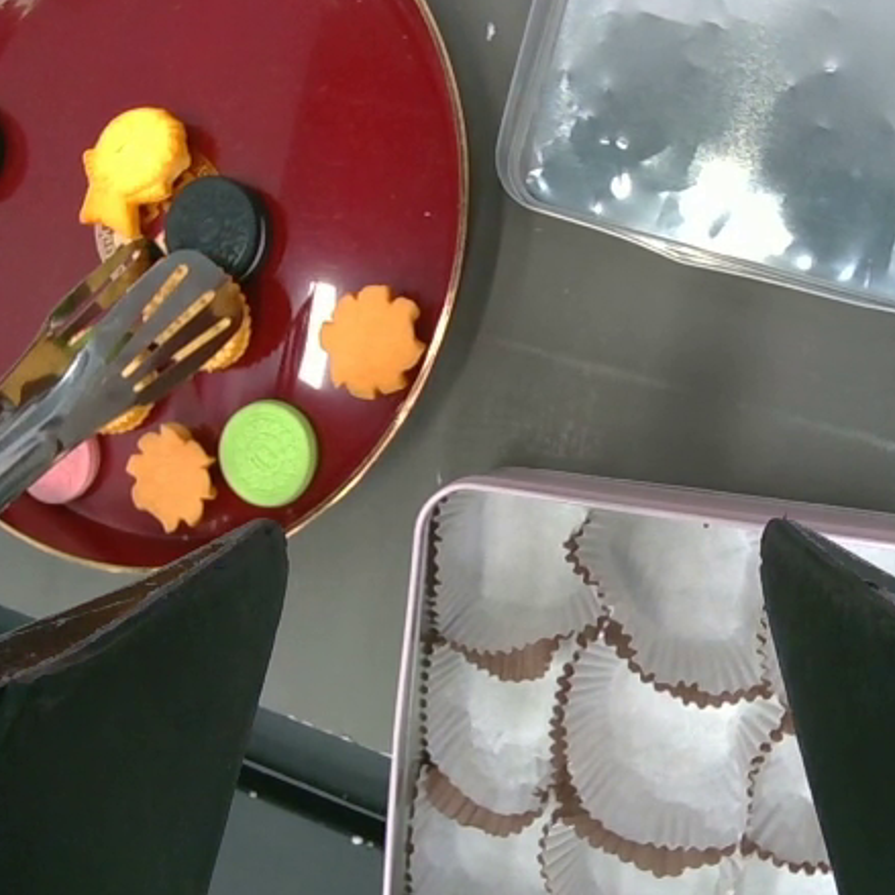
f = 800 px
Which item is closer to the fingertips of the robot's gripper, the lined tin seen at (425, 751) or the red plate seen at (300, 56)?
the lined tin
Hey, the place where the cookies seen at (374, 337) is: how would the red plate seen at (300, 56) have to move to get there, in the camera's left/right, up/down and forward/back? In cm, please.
right: 3.5 centimetres, down: 11.9 centimetres, back: 1.7 centimetres
